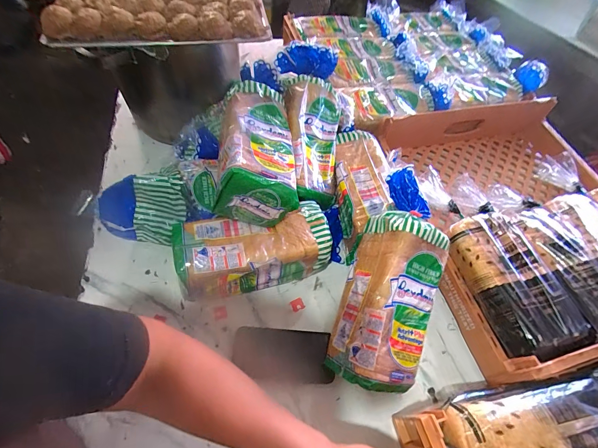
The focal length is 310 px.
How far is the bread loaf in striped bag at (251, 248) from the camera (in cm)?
56.0
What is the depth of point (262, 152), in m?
0.519
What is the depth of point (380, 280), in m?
0.462
